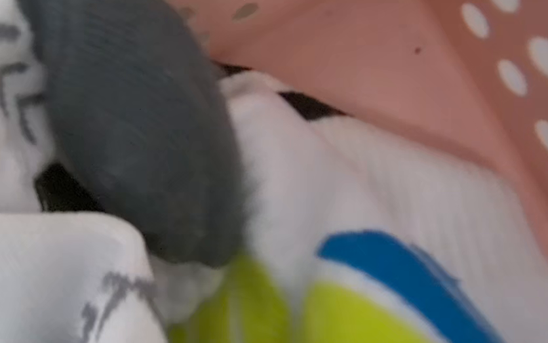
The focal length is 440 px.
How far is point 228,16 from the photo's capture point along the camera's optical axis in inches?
4.83

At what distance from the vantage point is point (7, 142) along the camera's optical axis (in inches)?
2.94

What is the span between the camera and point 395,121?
14.5cm

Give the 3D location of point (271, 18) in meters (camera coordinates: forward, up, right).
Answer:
(0.137, 0.043, -0.001)

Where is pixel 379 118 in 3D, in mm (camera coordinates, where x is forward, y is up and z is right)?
(145, 15, 28)

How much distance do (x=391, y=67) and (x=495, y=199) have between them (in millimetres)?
42

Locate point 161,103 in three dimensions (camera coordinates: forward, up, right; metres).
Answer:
(0.081, 0.012, -0.021)

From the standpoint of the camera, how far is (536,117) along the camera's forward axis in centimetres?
12.8

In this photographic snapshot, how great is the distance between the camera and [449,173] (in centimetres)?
13.2

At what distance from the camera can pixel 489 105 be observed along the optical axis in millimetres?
142

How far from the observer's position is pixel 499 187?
0.14 m

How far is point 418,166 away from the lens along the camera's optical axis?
0.426 ft

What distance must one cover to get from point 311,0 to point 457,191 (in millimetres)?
62

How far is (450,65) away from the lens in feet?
0.47
